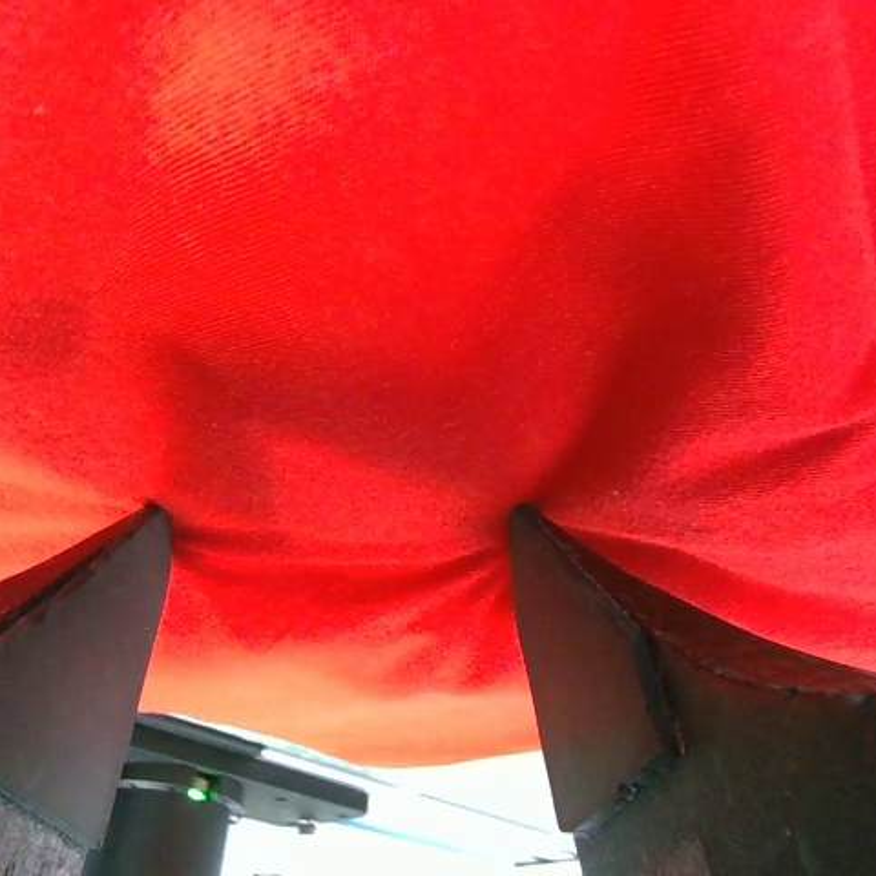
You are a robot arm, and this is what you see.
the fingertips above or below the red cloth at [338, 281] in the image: Below.
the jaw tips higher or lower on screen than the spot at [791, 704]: Higher.
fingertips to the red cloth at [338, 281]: 7 centimeters.
